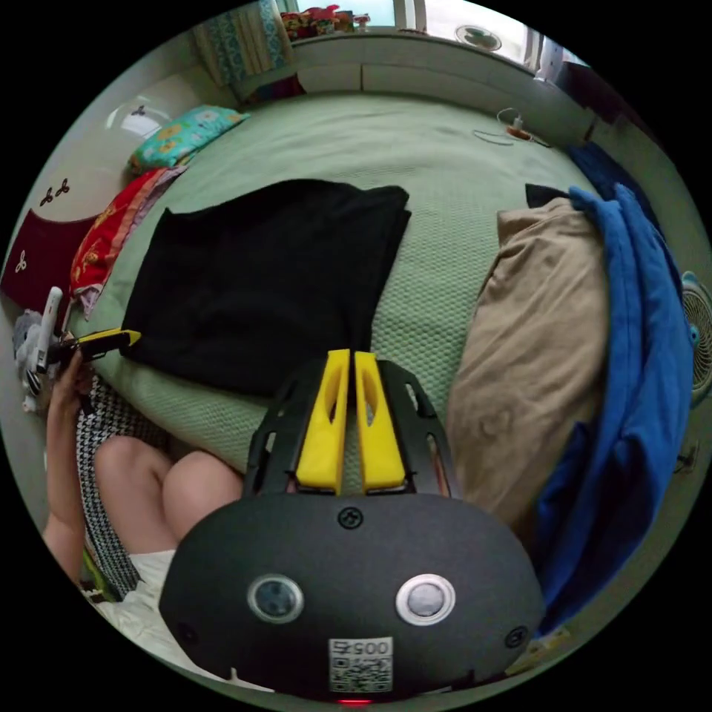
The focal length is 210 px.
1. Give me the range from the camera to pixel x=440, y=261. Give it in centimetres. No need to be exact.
25
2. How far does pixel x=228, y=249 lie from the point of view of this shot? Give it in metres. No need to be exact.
0.27
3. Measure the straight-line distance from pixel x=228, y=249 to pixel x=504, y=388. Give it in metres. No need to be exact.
0.40
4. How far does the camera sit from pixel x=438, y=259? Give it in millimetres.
247
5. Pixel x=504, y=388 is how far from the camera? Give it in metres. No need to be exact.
0.11
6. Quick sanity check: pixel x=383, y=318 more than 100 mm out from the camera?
yes
